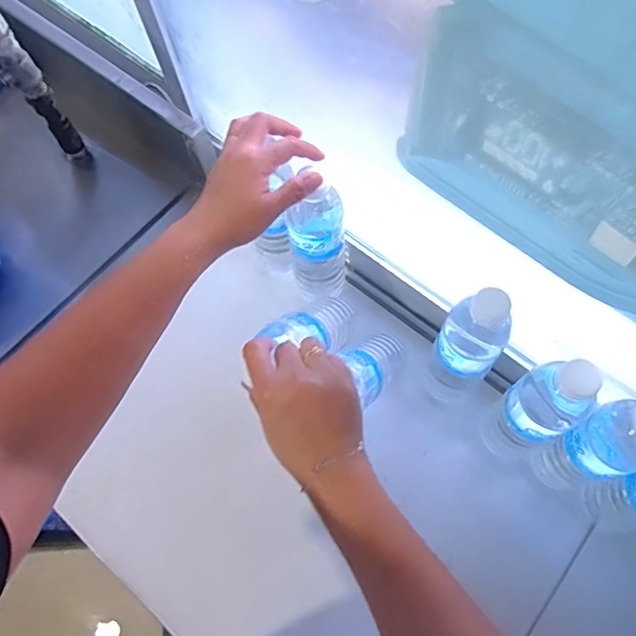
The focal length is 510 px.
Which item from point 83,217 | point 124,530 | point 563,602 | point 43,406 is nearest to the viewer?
point 43,406

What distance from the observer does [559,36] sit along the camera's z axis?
269 millimetres

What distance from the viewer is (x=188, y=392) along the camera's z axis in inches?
24.13

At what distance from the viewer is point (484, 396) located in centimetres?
56.3

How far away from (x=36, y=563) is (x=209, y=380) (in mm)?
974

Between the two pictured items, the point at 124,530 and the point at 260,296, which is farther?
the point at 260,296

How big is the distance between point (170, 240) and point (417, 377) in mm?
320

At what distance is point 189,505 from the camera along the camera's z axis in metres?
0.574

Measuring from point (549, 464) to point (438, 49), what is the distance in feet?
1.381

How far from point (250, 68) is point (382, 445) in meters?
0.415

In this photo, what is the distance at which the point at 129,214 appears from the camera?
778mm

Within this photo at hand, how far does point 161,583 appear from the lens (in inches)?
21.07

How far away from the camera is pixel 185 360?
619 millimetres

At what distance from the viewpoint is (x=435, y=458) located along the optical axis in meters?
0.554

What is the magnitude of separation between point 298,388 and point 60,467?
0.167 meters

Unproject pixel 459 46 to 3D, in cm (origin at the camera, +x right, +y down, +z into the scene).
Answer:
(8.8, -16.7, 31.5)

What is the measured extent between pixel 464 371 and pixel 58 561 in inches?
48.80

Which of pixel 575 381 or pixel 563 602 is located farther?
pixel 563 602

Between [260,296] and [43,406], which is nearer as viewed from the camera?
[43,406]

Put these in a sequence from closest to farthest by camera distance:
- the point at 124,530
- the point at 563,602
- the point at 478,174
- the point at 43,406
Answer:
the point at 43,406
the point at 478,174
the point at 563,602
the point at 124,530

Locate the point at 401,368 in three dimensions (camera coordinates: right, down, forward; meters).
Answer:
(0.098, 0.059, 0.589)

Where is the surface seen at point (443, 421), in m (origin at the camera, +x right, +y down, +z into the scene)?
(0.143, 0.117, 0.565)

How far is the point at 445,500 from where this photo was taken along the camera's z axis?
53.8cm
